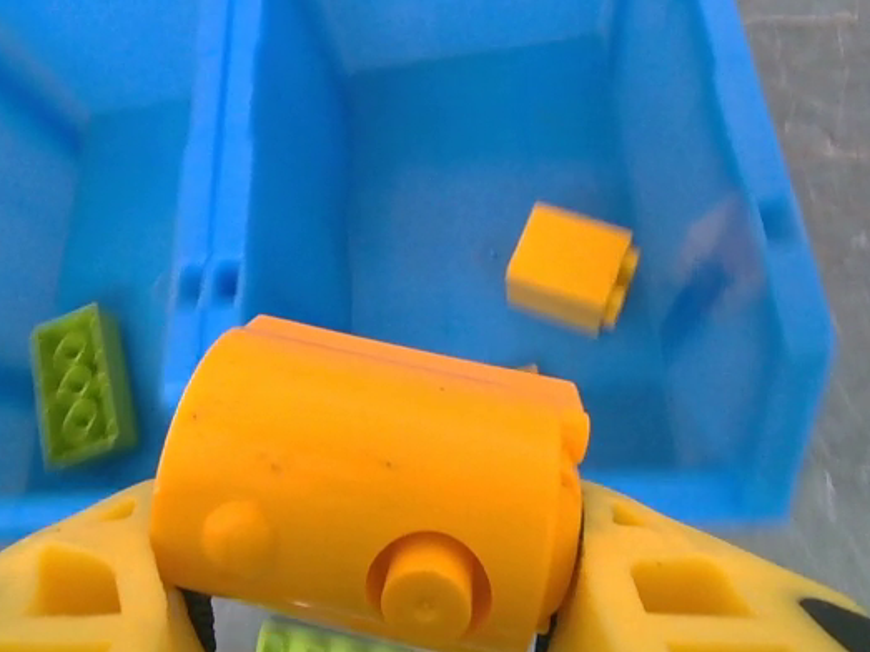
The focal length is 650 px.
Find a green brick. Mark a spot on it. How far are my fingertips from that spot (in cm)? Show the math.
Where the fingertips would meet: pixel (387, 525), depth ~ 9.3 cm
Green brick: pixel (80, 370), depth ~ 27.9 cm
Ahead = object depth - fingertip depth = 27.9 - 9.3 = 18.6 cm
Right of the fingertips ~ -13.1 cm
Down from the fingertips ~ 0.3 cm
Straight-line distance = sqrt(ahead**2 + right**2 + down**2) = sqrt(18.6**2 + (-13.1)**2 + 0.3**2) = 22.8 cm
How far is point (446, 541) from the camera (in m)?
0.067
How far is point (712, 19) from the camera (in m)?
0.179
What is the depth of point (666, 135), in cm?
22.7
